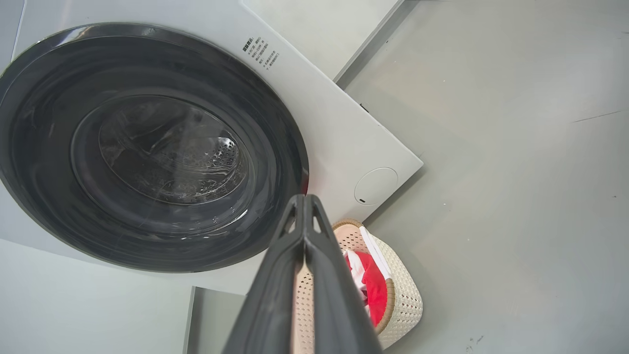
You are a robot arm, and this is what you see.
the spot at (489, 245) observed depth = 0.432 m
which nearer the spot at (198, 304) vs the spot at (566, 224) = the spot at (566, 224)
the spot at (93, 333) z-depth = 0.903 m
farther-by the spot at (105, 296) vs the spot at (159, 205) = 0.472 m
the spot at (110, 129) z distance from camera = 0.388 m
